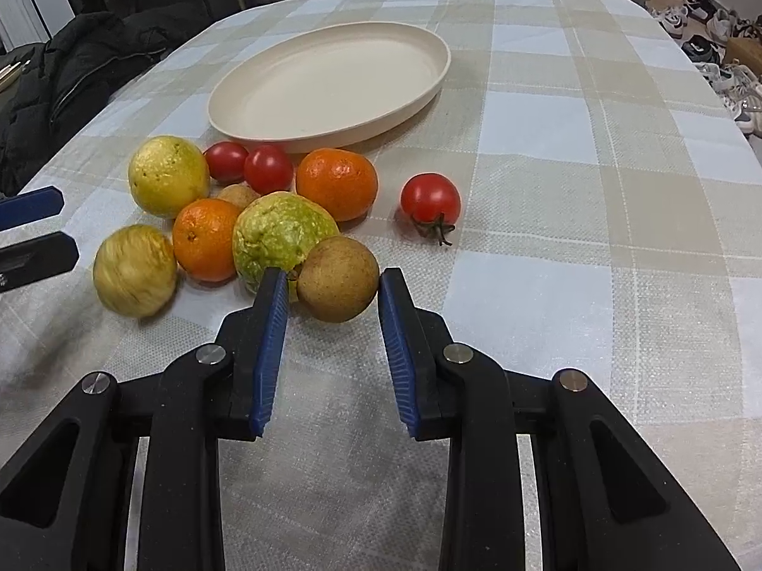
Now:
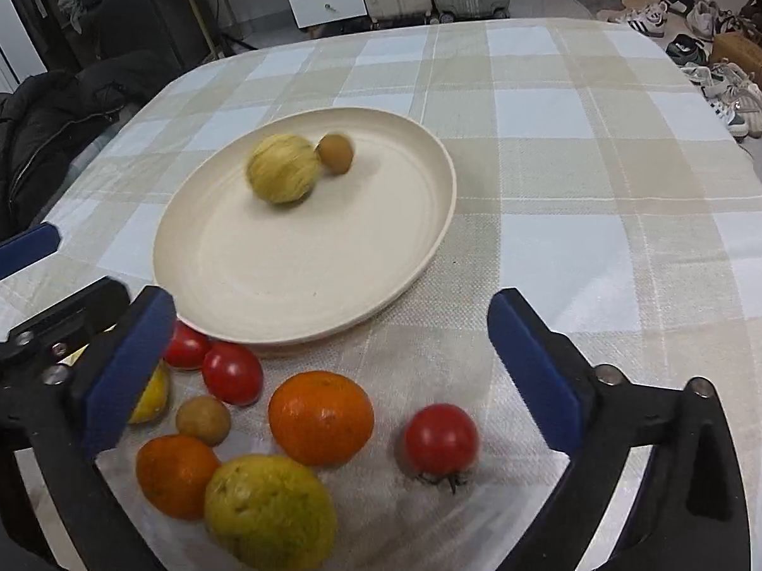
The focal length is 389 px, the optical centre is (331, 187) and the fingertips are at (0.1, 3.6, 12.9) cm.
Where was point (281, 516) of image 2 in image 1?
[296, 221]
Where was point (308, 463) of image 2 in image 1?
[324, 205]
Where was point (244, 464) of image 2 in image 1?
[266, 198]
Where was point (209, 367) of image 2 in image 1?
[250, 165]
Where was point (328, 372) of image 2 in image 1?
[344, 152]
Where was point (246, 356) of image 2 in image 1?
[280, 152]
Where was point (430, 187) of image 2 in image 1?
[430, 65]
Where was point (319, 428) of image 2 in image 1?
[334, 178]
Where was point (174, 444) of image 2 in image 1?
[209, 204]
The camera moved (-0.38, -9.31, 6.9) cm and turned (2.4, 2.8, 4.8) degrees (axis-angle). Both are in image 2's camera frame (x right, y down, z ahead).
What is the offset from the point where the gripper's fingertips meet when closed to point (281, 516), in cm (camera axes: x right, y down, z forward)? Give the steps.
Match in image 1: (296, 221)
Lens distortion: too large to triangulate
Estimated depth ≈ 9.8 cm
Right of the camera ≈ -1.7 cm
Down from the camera ≈ 11.5 cm
Offset = (right, down, depth) - fingertips = (-1.7, 11.5, 9.8) - (0.1, 3.6, 12.9) = (-1.8, 7.9, -3.1) cm
Between the fingers? no
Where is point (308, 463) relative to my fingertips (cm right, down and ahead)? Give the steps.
Match in image 1: (324, 205)
Lens distortion: too large to triangulate
Estimated depth ≈ 12.9 cm
Right of the camera ≈ -0.9 cm
Down from the camera ≈ 11.2 cm
Offset = (right, down, depth) - fingertips = (-0.9, 11.2, 12.9) - (0.1, 3.6, 12.9) = (-1.0, 7.6, 0.0) cm
Between the fingers? no
